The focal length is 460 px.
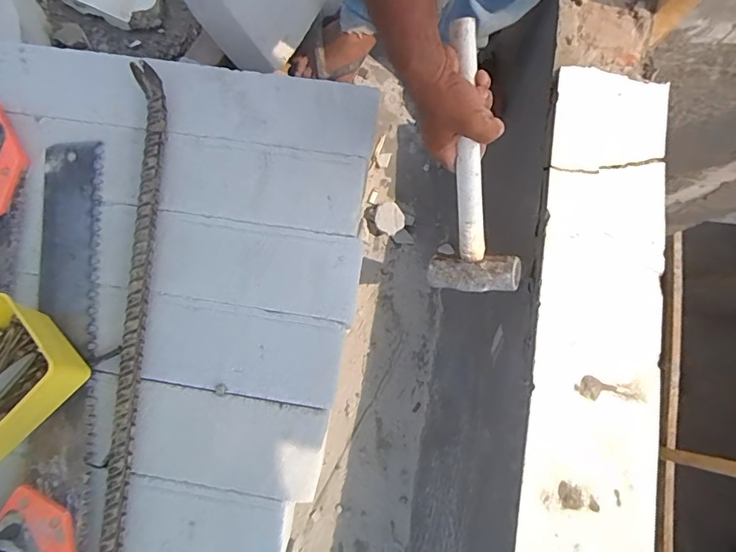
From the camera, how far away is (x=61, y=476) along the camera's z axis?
18.26 inches

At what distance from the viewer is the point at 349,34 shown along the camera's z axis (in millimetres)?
733

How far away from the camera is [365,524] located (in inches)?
26.18

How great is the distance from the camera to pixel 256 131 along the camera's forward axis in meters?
0.562

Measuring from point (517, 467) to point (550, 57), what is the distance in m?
0.503

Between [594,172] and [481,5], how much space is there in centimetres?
28.8

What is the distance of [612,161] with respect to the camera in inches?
22.24

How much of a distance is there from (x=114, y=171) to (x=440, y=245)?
18.68 inches

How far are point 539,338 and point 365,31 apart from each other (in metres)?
0.539

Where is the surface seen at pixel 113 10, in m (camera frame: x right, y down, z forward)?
(-0.430, -0.449, 0.740)

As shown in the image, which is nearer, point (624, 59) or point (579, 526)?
point (579, 526)

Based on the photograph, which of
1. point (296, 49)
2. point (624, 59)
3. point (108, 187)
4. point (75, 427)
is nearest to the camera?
point (75, 427)

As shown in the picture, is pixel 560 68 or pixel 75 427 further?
pixel 560 68

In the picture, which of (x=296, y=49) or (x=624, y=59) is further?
(x=296, y=49)

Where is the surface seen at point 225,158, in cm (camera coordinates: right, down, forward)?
(-17.6, -14.6, 55.5)

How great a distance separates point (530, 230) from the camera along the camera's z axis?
0.572 metres

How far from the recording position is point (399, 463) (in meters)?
0.681

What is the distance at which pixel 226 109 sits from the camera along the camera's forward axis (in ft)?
1.848

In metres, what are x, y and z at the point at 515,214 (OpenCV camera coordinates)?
(0.184, -0.078, 0.602)

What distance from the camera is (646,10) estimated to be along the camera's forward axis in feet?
2.108

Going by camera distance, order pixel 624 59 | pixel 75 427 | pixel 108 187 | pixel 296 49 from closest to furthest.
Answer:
1. pixel 75 427
2. pixel 108 187
3. pixel 624 59
4. pixel 296 49

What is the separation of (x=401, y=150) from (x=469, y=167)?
0.279 m

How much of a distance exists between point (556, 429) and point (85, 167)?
2.020 ft
